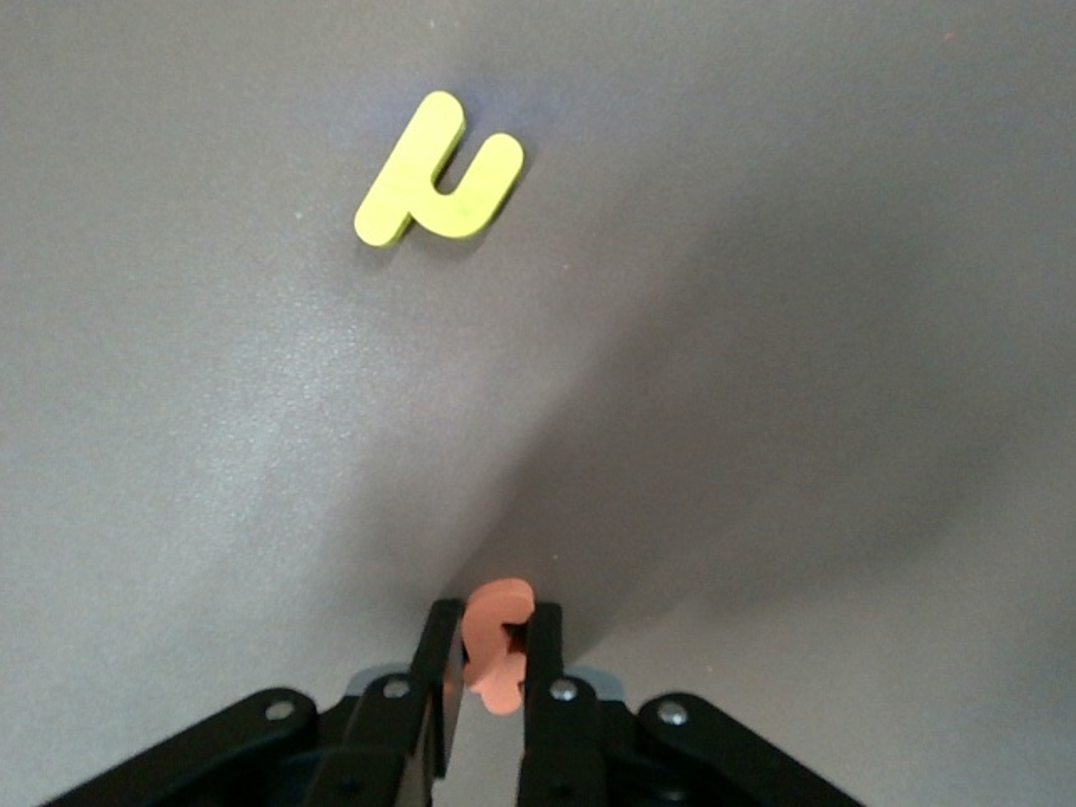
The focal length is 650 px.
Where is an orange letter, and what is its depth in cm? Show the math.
Pixel: (495, 636)
Edge pixels: (485, 706), (503, 578)
Size in the image = √((503 − 485)² + (706 − 578)²) = 129 px
Actual size ≈ 3.1 cm
Distance from the camera = focal length × actual size ÷ size in the image = 650 × 3.1 ÷ 129 = 15.6 cm
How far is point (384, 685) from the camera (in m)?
0.118
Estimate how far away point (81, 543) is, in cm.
15.3
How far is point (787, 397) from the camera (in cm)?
15.0
